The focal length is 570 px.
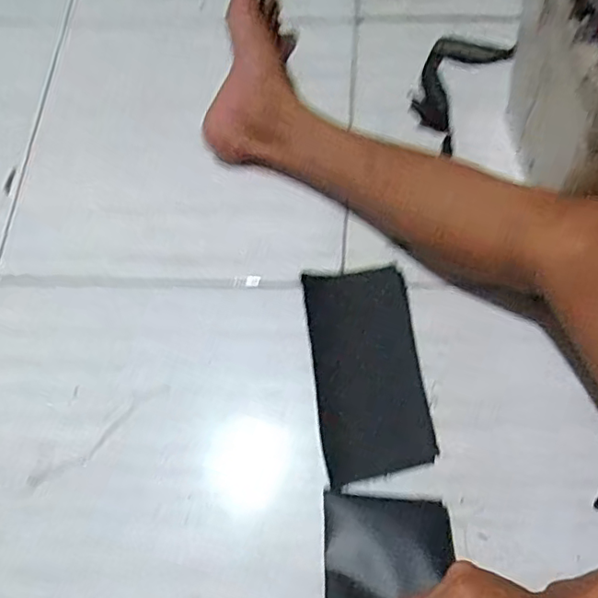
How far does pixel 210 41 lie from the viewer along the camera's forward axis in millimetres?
808

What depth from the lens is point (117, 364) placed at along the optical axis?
64.1cm

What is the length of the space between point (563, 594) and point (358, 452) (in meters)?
0.230

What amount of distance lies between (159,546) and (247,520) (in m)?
0.087

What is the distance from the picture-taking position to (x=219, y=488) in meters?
0.568

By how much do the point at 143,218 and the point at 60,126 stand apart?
177mm

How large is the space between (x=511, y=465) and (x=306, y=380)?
0.222 m

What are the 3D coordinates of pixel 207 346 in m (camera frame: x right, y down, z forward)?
(-0.095, 0.055, 0.631)

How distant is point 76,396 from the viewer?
629 mm

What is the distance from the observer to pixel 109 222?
70.8cm

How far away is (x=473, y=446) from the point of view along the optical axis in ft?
1.779

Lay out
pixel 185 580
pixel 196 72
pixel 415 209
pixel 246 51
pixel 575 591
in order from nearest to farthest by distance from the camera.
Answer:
1. pixel 575 591
2. pixel 185 580
3. pixel 415 209
4. pixel 246 51
5. pixel 196 72

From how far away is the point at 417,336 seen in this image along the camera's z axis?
606 millimetres

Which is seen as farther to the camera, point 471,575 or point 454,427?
point 454,427

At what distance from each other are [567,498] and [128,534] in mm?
427

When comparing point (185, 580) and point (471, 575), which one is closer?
point (471, 575)

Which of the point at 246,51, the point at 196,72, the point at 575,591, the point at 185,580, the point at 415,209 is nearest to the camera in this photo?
the point at 575,591

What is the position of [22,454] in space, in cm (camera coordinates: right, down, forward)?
(-27.5, 16.2, 60.0)

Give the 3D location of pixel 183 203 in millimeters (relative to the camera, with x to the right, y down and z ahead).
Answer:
(-129, -105, 709)

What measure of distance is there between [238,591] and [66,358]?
1.010ft

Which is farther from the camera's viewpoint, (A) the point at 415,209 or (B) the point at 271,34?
(B) the point at 271,34

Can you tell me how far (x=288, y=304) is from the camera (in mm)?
629

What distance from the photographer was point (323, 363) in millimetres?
596
